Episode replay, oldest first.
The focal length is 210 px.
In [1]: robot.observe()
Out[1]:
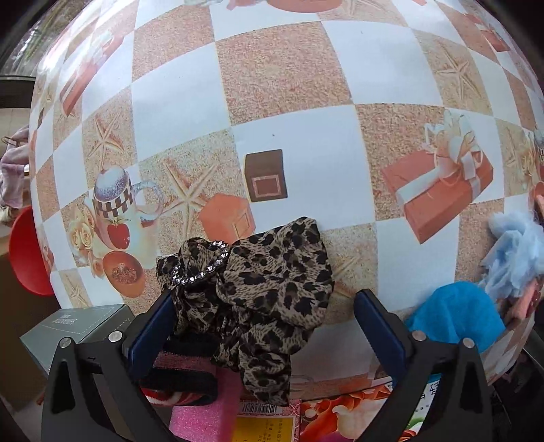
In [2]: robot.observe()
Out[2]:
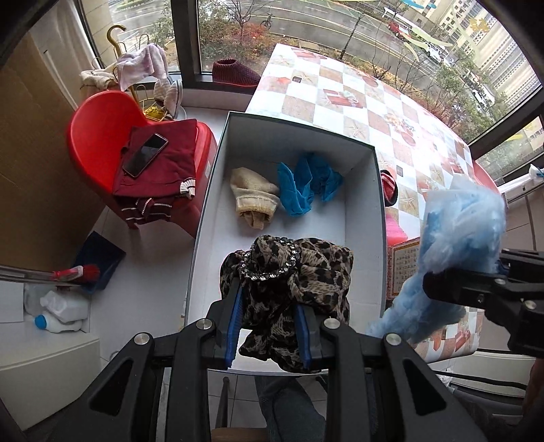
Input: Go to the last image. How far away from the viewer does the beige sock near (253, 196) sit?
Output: In camera coordinates, the beige sock near (253, 196) has a depth of 25.6 centimeters.
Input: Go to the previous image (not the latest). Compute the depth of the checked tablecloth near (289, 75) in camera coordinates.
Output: The checked tablecloth near (289, 75) sits 8.7 centimeters from the camera.
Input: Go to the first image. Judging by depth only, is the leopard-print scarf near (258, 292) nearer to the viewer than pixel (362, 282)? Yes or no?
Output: yes
